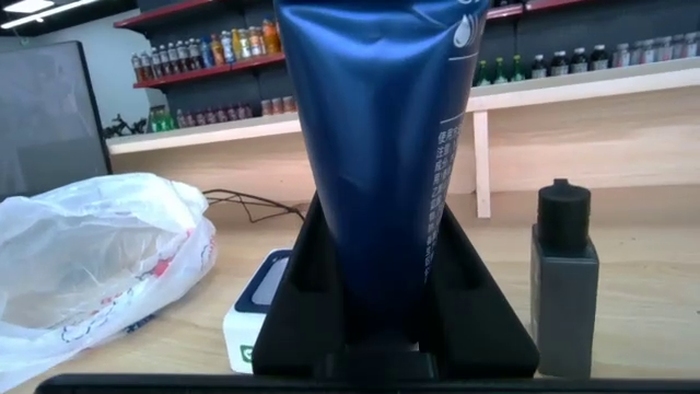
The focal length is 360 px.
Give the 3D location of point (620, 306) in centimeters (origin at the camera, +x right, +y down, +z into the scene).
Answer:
(24.0, 9.7, 31.8)

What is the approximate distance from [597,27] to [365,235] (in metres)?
2.00

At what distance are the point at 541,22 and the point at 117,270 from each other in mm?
1889

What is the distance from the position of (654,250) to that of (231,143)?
68.5 centimetres

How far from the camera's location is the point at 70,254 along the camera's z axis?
54.5 cm

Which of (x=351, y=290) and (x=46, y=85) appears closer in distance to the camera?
(x=351, y=290)

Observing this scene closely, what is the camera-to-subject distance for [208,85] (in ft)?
7.41

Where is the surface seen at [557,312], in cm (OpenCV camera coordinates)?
(13.8, 7.6, 23.9)

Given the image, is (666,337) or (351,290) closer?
(351,290)

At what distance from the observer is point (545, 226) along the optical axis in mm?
243

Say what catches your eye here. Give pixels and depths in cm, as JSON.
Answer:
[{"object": "grey bottle", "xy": [563, 286], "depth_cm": 23.1}]

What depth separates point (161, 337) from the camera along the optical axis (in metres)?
0.39

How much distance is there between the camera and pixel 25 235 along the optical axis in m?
0.50

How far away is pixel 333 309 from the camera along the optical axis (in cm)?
7.5

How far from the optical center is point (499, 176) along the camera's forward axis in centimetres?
60.5

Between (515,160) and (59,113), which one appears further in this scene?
(59,113)

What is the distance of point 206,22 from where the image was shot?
2213 mm

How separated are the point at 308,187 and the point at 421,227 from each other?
651 mm
